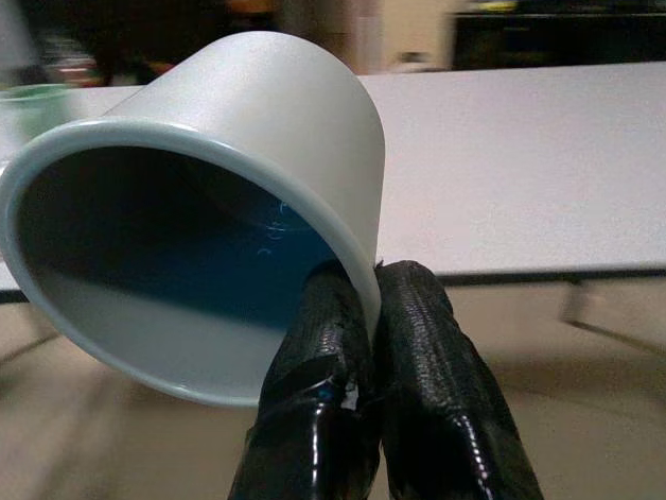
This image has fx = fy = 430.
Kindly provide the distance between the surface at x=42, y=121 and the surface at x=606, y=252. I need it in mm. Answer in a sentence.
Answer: Measured in 3D, the distance from the surface at x=42, y=121 to the surface at x=606, y=252 is 585 millimetres.
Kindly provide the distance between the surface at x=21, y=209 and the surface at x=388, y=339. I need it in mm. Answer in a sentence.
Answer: Measured in 3D, the distance from the surface at x=21, y=209 to the surface at x=388, y=339 is 68 millimetres.
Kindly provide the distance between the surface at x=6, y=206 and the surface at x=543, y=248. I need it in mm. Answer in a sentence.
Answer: Measured in 3D, the distance from the surface at x=6, y=206 to the surface at x=543, y=248 is 333 millimetres.
